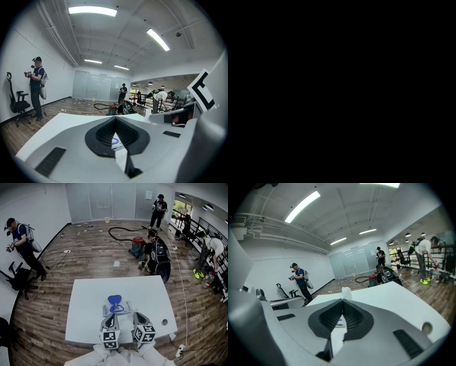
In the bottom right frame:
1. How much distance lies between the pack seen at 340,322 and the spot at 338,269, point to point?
Approximately 4.7 m.
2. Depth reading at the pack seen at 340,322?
Around 0.2 m.
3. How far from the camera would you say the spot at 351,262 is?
The spot at 351,262 sits about 4.5 m away.
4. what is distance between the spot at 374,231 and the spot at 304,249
roughly 5.5 m
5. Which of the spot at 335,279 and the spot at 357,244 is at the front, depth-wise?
The spot at 357,244, I think.
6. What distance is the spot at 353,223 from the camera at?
Maybe 2.8 m.
